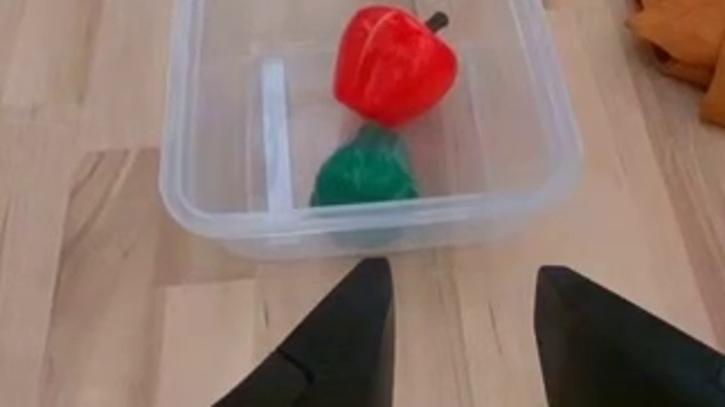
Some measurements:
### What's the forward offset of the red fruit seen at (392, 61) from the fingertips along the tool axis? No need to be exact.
25 cm.

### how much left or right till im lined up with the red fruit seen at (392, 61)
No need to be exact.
Left 1 cm.

